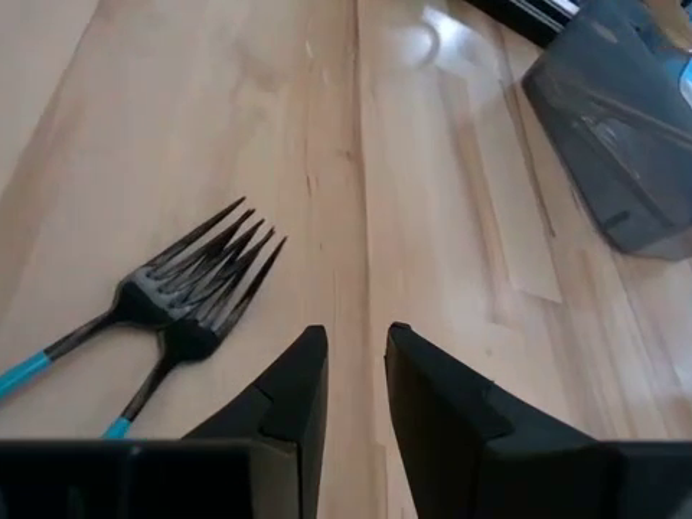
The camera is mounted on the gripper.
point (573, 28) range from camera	36.8 cm
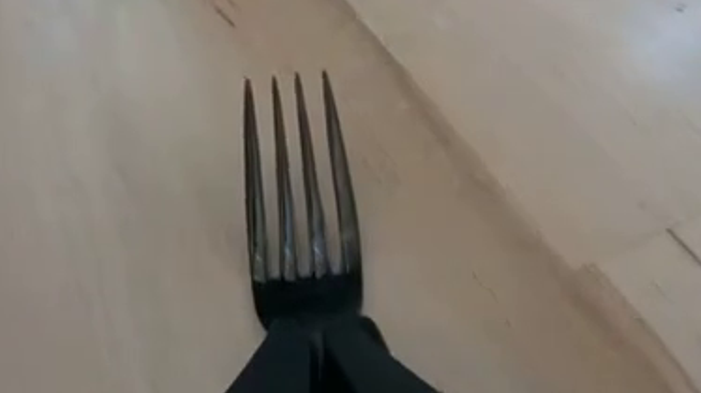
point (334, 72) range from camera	15.6 cm
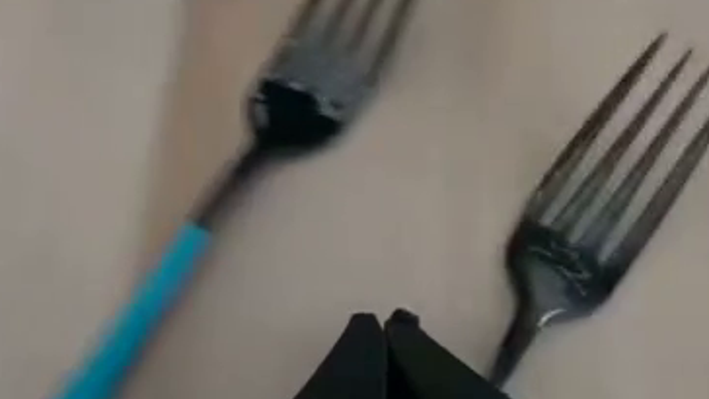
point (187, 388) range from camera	10.4 cm
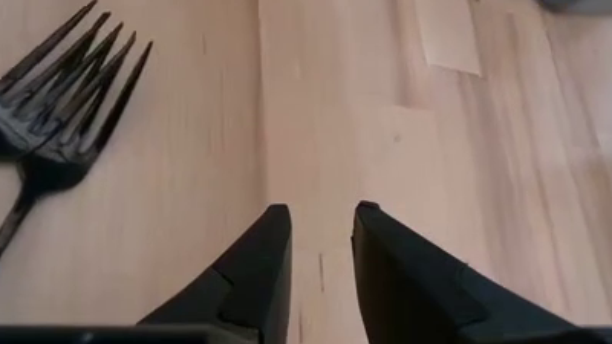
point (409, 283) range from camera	7.8 cm
